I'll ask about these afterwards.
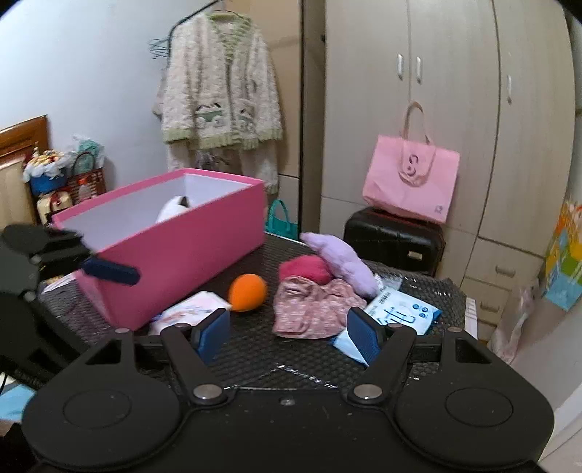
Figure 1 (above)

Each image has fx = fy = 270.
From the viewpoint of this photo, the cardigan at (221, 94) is 95.1 centimeters away.
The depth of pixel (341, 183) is 110.9 centimeters.
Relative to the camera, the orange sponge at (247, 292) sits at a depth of 30.1 centimeters.
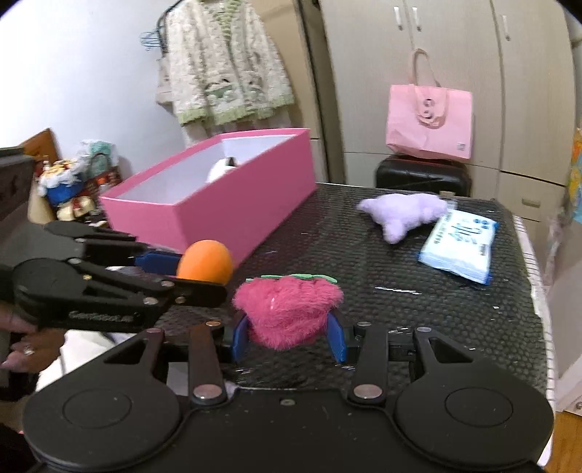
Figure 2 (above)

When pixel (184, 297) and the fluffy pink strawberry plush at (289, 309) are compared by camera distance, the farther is pixel (184, 297).
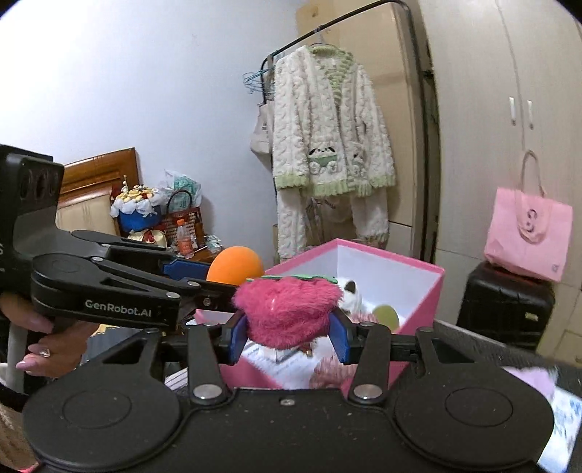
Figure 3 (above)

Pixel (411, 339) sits 8.9 centimeters from the camera.
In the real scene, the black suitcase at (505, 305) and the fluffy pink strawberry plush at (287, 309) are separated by 88.6 centimeters, point to point.
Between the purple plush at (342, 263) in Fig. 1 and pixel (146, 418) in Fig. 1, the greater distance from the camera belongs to the purple plush at (342, 263) in Fig. 1.
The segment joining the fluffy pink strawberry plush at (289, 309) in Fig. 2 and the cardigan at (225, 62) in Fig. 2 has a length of 114.1 centimeters.
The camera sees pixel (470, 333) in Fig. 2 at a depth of 18.5 centimeters.
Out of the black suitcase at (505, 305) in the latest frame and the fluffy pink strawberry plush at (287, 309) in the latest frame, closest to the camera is the fluffy pink strawberry plush.
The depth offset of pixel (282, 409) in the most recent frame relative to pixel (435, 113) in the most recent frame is -97.3 centimeters.
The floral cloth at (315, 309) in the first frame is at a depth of 28.1 centimeters.
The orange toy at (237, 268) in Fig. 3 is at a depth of 18.9 centimeters.
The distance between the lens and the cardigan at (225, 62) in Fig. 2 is 89.2 centimeters.
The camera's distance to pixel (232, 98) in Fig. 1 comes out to 101.1 centimeters.
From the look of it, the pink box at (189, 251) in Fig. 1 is 31.9 centimeters from the camera.
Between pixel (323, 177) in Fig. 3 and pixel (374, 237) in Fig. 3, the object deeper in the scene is pixel (374, 237) in Fig. 3.
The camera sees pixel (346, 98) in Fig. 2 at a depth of 97.9 centimeters.
